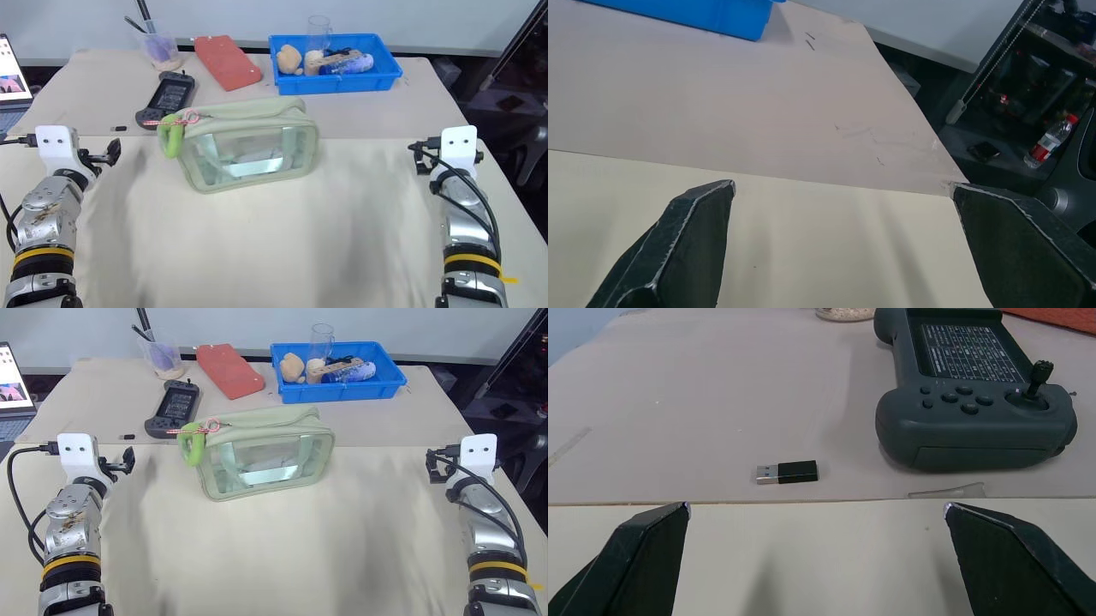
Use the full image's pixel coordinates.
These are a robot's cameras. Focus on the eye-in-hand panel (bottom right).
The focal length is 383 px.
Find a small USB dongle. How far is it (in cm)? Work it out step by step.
Location: (788, 470)
Edges: (755, 476), (818, 470)
Size in pixels = √((818 - 755)² + (476 - 470)²) = 63 px
True size ≈ 3.5 cm
Depth = focal length · true size / size in pixels = 383 · 3.5 / 63 = 21.3 cm
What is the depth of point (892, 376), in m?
0.29
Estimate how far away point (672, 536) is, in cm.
9.1
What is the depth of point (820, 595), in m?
0.15
